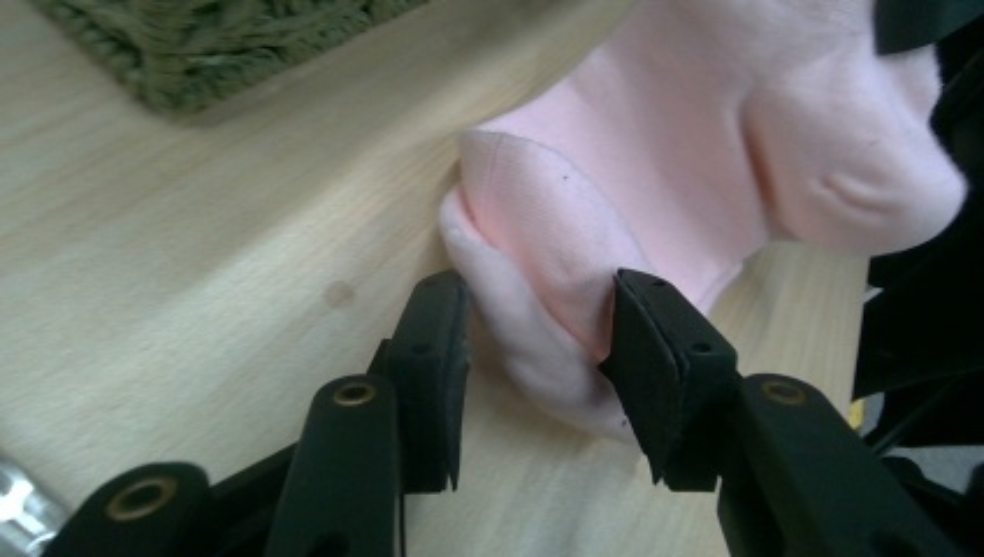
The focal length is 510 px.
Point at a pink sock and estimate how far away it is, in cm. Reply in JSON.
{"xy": [697, 140], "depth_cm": 12.7}
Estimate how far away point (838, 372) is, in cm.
18.2
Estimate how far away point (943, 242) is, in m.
0.314
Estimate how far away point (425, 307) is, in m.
0.084
